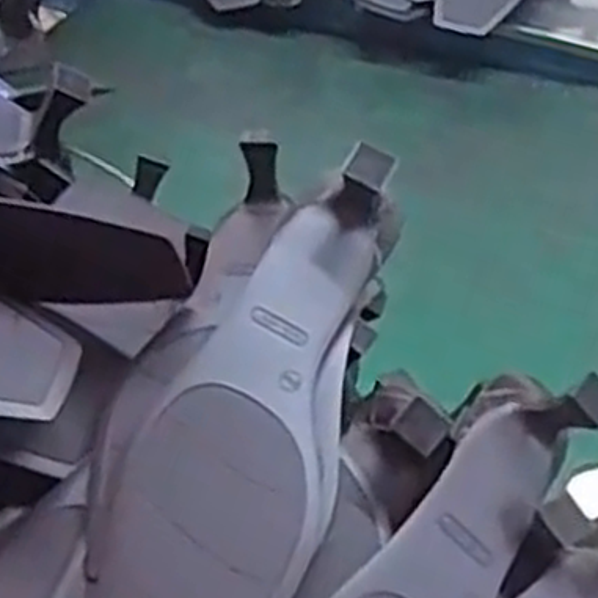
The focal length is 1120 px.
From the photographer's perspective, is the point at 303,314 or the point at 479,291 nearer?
the point at 303,314

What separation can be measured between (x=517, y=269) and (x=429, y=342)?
0.346ft

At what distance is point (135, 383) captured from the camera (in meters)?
0.48

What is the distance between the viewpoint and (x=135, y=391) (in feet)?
1.57

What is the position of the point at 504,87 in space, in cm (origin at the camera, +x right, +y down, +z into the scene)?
(18.5, -19.2, 103.4)

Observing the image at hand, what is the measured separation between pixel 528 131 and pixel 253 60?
0.27 meters

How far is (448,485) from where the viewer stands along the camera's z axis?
470mm

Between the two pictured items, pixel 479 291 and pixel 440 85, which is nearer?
pixel 479 291

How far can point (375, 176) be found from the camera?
0.49 m

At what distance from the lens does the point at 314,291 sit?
1.647 ft

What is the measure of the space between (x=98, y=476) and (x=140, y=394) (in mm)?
39

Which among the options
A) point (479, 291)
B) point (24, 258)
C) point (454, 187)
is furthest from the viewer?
point (454, 187)

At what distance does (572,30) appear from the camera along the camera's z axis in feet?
3.92

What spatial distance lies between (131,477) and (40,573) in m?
0.05

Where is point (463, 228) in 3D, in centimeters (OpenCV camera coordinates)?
(12.3, -5.3, 85.1)

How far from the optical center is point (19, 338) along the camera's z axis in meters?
0.46

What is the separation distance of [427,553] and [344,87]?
63.3 centimetres

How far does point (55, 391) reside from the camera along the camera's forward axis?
44.4cm

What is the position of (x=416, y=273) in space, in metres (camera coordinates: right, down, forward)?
(0.083, -0.018, 0.806)

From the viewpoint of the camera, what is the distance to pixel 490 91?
102.1 centimetres

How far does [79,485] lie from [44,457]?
0.02 meters

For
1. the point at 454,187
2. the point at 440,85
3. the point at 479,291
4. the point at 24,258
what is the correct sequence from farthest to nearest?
1. the point at 440,85
2. the point at 454,187
3. the point at 479,291
4. the point at 24,258

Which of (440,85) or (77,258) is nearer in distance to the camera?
(77,258)
